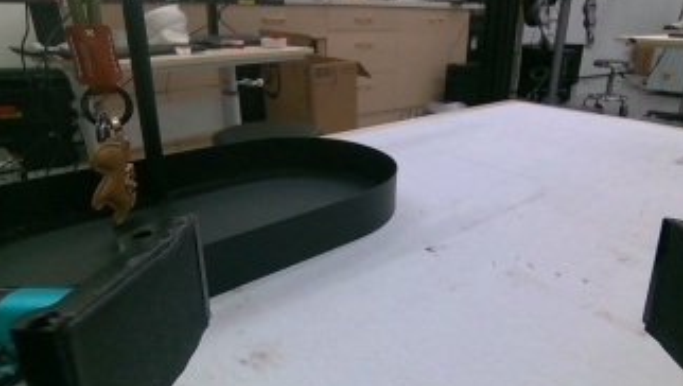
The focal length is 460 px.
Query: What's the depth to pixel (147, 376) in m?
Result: 0.07m
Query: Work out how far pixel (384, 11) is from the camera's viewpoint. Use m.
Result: 3.12m
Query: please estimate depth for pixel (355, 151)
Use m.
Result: 0.39m
